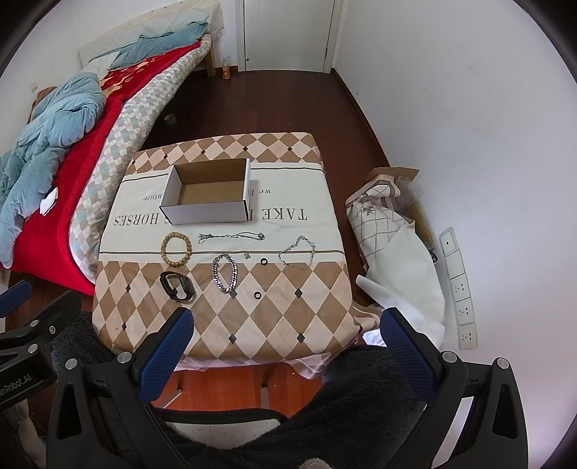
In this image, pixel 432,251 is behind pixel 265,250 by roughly 32.7cm.
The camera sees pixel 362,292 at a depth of 84.6cm.
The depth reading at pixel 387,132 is 105.6cm.
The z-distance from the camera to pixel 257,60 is 161.5cm.
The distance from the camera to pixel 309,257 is 43.9cm.
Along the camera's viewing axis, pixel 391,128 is 100.9cm out.
